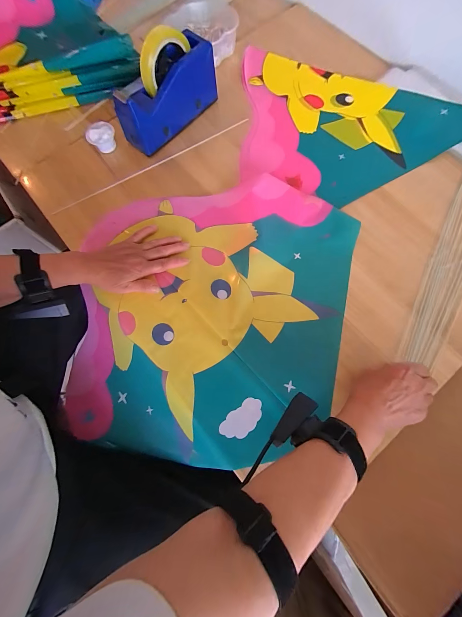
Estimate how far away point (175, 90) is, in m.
0.422
